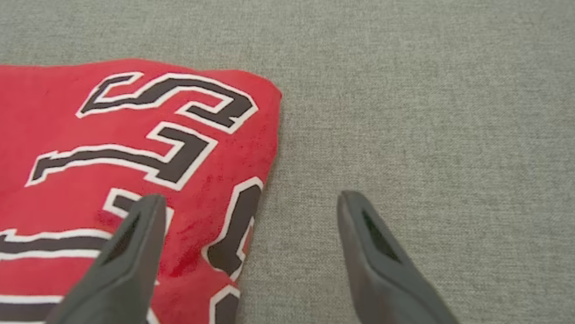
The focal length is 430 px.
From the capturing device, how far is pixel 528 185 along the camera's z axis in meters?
0.176

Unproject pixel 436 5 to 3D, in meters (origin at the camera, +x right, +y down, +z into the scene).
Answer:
(0.081, -0.084, 0.243)

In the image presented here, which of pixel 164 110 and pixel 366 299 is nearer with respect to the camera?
pixel 366 299

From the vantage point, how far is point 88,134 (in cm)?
15.4

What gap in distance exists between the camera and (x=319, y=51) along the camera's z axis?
227mm

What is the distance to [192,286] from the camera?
0.130m

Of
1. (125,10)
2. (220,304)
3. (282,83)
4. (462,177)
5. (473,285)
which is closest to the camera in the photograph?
(220,304)

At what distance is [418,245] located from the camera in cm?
16.6

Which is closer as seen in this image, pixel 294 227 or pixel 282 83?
pixel 294 227

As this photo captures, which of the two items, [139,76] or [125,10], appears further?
[125,10]

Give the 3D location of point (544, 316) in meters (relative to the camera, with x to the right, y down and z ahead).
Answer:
(0.090, 0.054, 0.150)

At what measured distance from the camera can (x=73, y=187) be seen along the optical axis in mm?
140

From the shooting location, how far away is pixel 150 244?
0.301ft

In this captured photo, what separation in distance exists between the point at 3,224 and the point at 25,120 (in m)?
0.048

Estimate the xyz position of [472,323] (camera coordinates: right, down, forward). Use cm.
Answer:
(6.6, 5.7, 15.1)

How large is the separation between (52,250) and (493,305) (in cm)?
15.1

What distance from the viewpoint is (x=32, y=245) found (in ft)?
0.430

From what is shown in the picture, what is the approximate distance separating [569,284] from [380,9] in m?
0.164

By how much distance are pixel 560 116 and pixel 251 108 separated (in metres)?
0.136

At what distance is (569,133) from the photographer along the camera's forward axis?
0.620 feet

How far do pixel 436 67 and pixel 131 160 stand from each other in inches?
5.93

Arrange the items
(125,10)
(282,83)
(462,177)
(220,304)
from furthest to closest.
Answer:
(125,10), (282,83), (462,177), (220,304)

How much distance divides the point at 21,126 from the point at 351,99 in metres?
0.142
